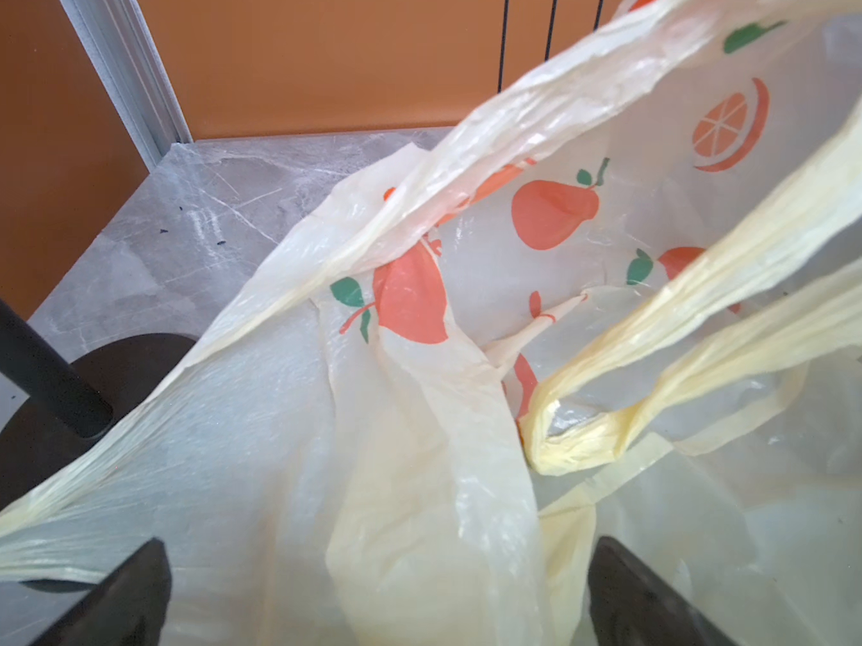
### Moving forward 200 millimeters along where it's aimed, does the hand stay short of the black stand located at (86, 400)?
no

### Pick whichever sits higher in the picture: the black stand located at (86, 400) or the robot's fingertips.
the black stand located at (86, 400)

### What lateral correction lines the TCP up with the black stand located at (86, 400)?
13 centimeters to the left

